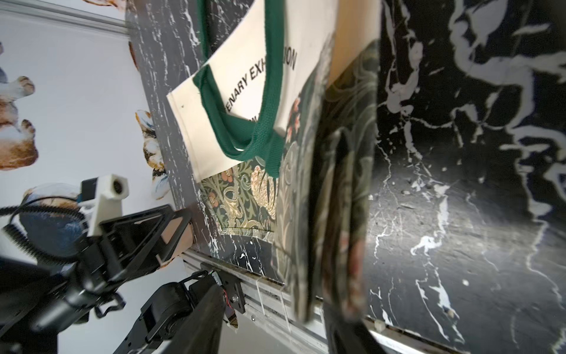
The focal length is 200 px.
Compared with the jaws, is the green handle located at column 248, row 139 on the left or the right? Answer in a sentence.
The green handle located at column 248, row 139 lies to the gripper's left.
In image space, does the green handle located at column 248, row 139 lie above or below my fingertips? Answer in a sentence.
In the image, the green handle located at column 248, row 139 is above the fingertips.
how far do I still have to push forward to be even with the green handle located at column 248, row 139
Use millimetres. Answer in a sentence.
The gripper's remaining advance to be level with the green handle located at column 248, row 139 is 190mm.
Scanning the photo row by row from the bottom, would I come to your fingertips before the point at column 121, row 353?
No.
